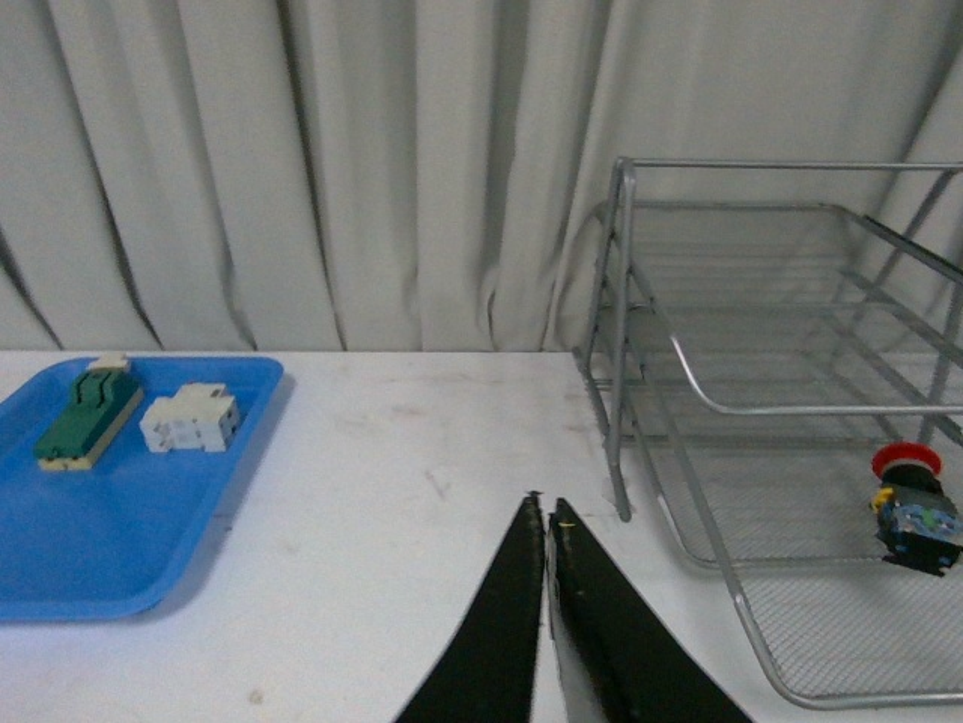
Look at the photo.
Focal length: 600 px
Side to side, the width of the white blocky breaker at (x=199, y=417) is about 0.084 meters.
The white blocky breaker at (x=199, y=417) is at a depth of 0.555 meters.
